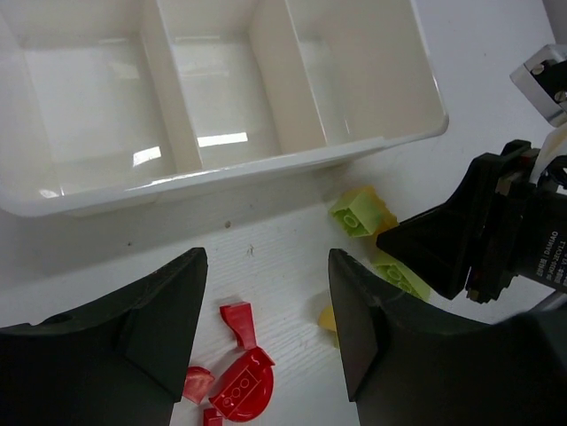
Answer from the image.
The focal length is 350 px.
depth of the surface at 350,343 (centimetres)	10.9
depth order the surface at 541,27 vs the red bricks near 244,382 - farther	surface at 541,27
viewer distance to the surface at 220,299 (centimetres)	25.5
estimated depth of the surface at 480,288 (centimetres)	22.5
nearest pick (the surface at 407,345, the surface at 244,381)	surface at 407,345
